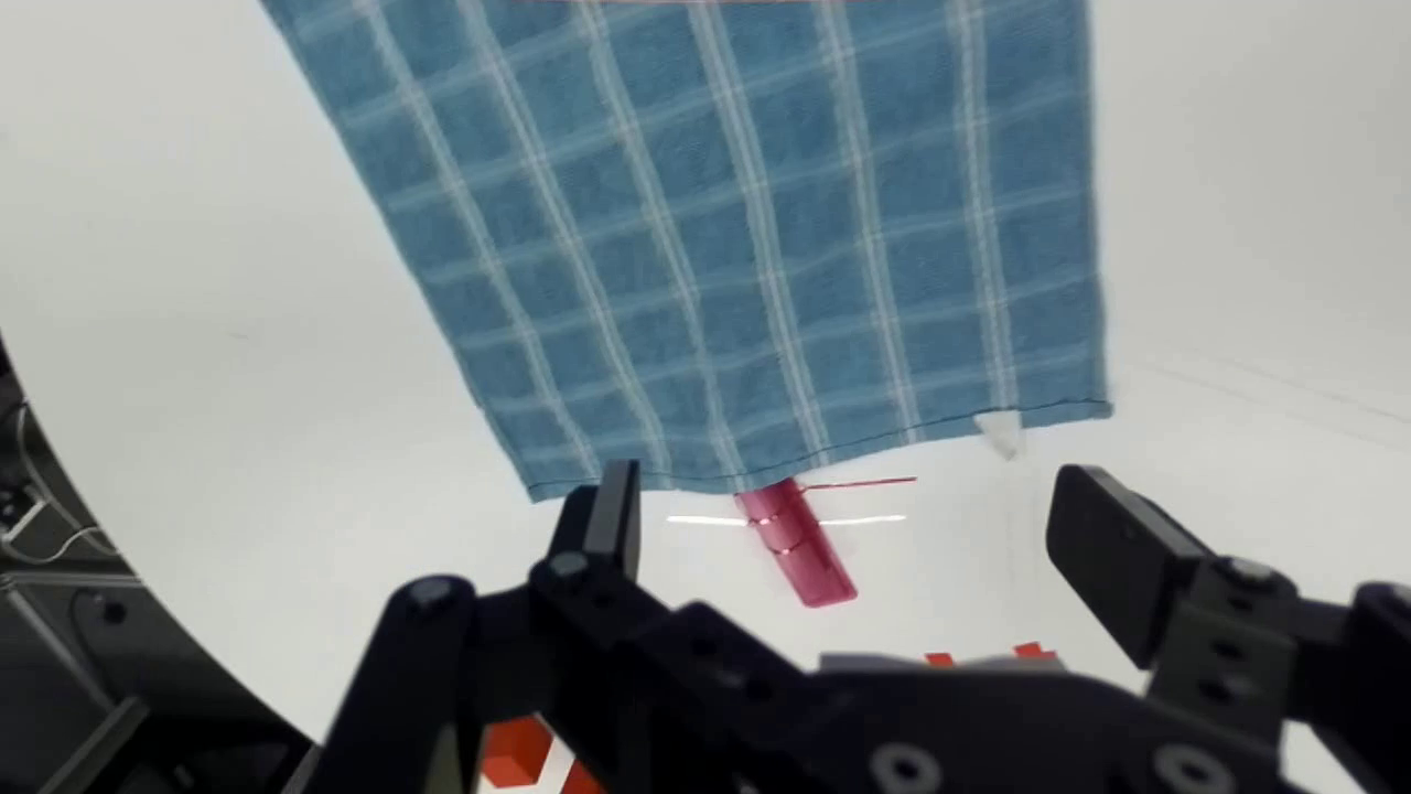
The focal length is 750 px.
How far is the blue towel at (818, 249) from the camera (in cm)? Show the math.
Physical span: about 40.5 cm
Opposite edges: (400, 249), (1094, 249)
Apparent span = 1094 - 400 = 694 px
Distance from the camera = focal length * physical span / apparent span = 750 * 40.5 / 694 = 43.8 cm
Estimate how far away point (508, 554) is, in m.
0.608
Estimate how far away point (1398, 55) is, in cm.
33.9
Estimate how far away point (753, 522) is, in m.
0.529
